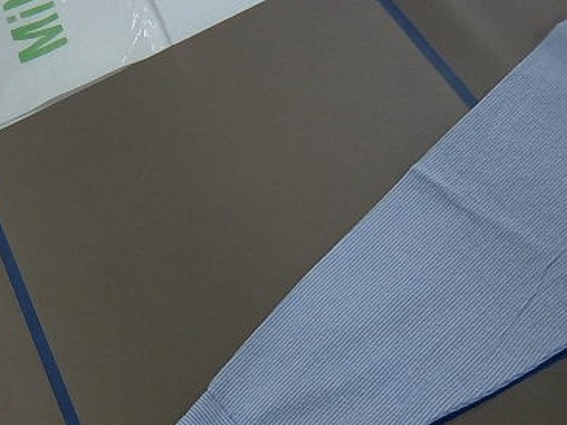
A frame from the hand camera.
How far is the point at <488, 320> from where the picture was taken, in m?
0.535 m
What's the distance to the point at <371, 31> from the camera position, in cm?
66.5 cm
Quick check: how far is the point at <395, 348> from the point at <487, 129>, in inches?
7.9 in
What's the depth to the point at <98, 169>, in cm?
61.4 cm
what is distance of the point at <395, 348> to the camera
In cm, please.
52.7 cm
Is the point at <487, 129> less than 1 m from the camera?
yes
